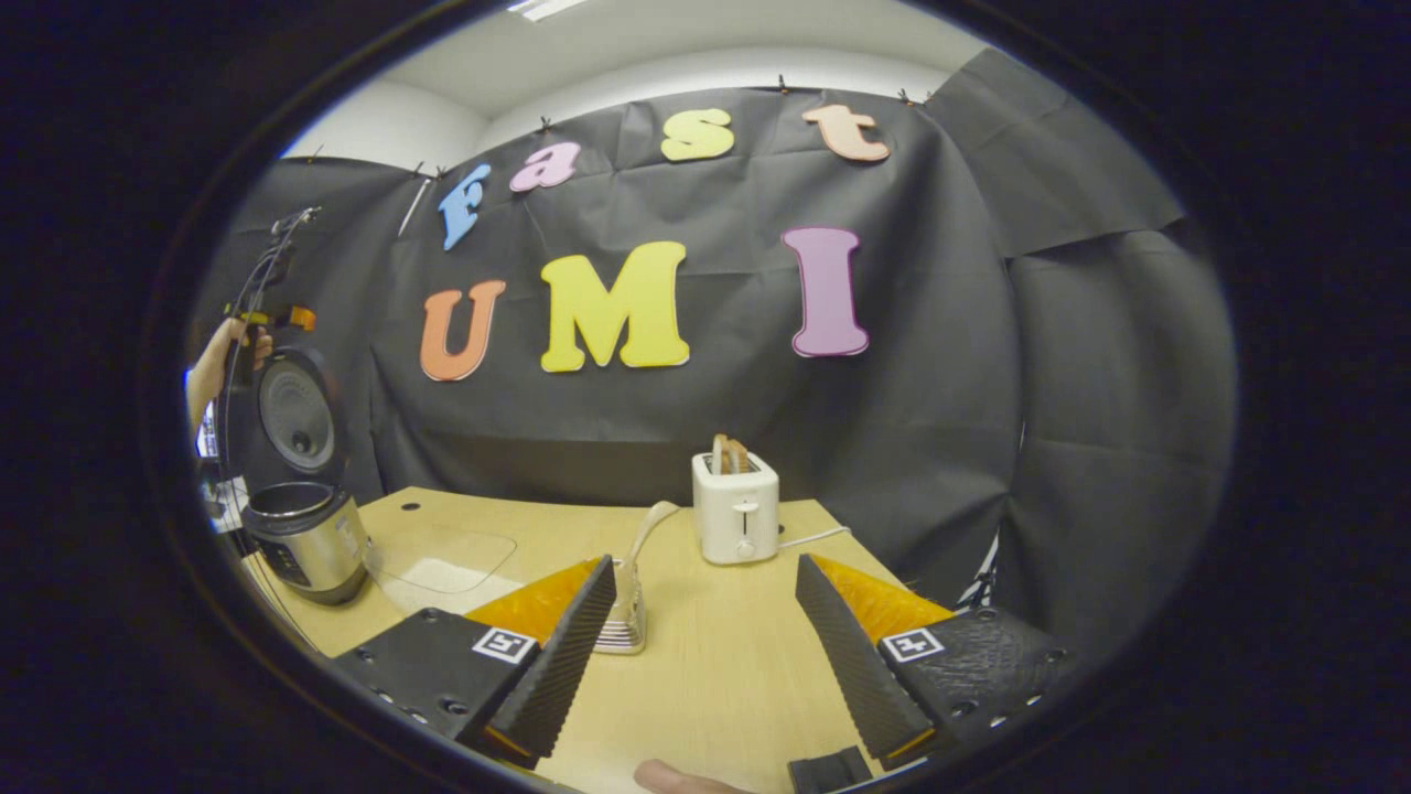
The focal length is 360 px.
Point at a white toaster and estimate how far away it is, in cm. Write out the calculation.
Location: (736, 497)
Endpoints: (693, 509), (777, 507)
Apparent size = √((777 − 693)² + (509 − 507)²) = 84 px
True size ≈ 12.5 cm
Depth = focal length × true size ÷ apparent size = 360 × 12.5 ÷ 84 = 53.6 cm
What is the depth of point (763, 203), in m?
0.650
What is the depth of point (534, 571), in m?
0.501
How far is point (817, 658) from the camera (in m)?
0.300
